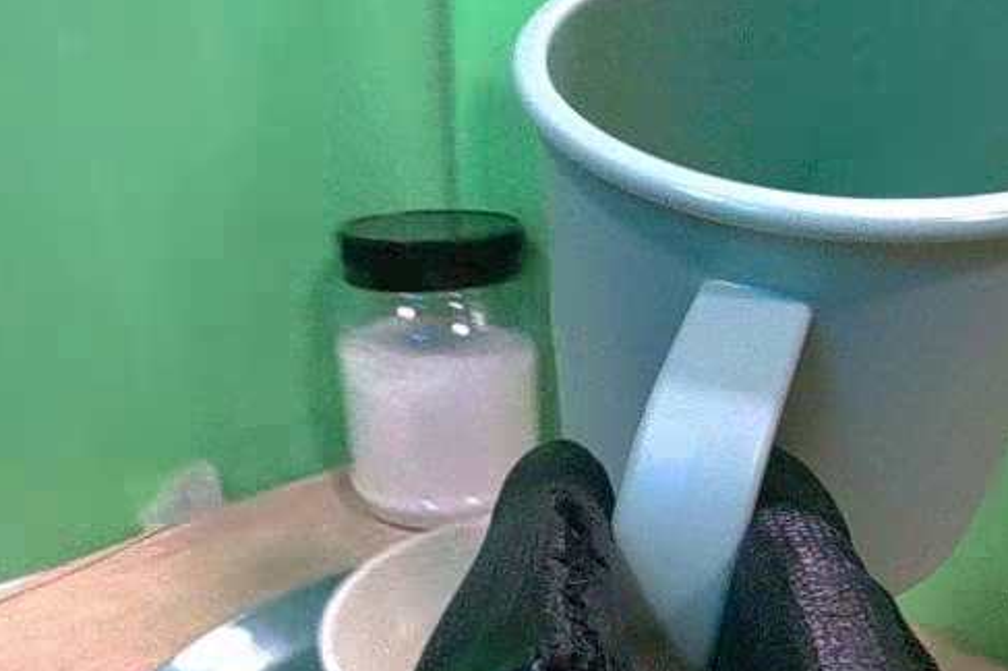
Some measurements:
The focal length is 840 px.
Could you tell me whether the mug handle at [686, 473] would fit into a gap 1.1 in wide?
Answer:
Yes
